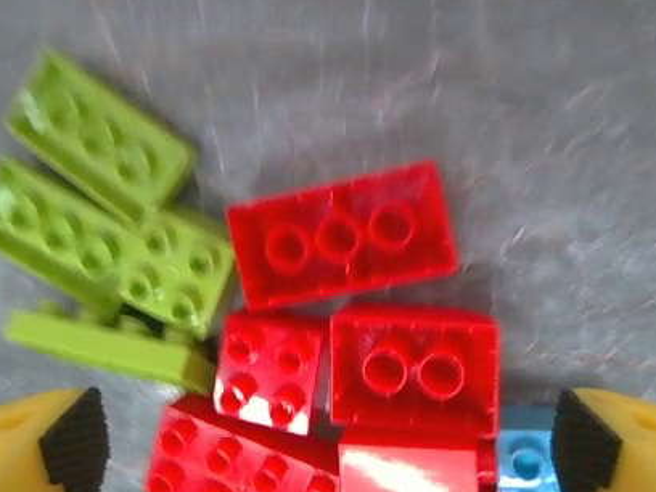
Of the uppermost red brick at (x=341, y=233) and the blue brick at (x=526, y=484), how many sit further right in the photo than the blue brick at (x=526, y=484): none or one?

none

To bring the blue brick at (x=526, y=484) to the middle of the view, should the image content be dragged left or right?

left

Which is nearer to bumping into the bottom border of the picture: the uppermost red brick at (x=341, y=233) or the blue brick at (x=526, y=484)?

the blue brick

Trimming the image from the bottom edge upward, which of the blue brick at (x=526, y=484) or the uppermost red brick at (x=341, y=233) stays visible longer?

the uppermost red brick

